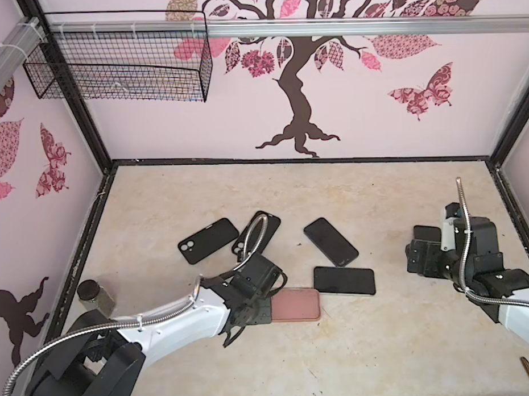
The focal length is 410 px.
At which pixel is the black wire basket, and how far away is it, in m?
(167, 66), 0.821 m
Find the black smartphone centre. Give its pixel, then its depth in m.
(321, 232), 1.082 m
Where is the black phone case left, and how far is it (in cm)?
(201, 244), 105.1 cm
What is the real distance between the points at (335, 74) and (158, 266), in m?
0.662
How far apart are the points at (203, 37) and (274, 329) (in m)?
0.674
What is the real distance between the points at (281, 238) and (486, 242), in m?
0.526
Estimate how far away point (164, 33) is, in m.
0.934
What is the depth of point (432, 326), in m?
0.917
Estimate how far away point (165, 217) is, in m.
1.113
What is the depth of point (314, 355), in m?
0.874
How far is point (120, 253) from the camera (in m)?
1.033
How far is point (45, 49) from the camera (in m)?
0.935
